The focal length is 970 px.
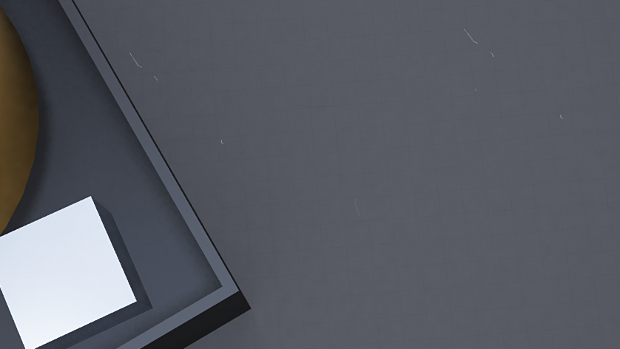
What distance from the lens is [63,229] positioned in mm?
448

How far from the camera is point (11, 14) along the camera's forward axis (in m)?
0.52

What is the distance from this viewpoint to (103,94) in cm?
51.6

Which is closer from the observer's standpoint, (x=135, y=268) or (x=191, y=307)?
(x=191, y=307)

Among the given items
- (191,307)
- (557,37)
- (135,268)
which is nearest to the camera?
(191,307)

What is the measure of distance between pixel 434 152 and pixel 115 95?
0.625ft

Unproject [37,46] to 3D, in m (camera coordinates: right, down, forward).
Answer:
(-0.146, -0.069, 0.520)

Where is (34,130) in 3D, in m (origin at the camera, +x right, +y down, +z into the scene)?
(-0.128, -0.020, 0.451)

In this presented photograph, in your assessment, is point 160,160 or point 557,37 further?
point 557,37

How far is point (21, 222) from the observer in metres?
0.50

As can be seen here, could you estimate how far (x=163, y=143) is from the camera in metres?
0.51

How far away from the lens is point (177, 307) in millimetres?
495

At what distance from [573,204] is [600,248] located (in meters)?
0.03

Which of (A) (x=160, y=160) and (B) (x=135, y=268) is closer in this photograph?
(A) (x=160, y=160)

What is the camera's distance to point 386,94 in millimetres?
522

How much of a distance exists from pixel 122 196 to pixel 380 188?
13.5cm

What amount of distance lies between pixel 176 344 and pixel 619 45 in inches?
11.27

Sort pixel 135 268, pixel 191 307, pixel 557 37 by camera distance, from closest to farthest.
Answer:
pixel 191 307 → pixel 135 268 → pixel 557 37

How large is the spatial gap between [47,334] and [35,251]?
0.04 m

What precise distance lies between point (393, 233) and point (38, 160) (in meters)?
0.19

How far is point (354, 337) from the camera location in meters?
0.50

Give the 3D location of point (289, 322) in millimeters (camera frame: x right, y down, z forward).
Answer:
(-10, 76, 497)

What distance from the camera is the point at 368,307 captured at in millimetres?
500
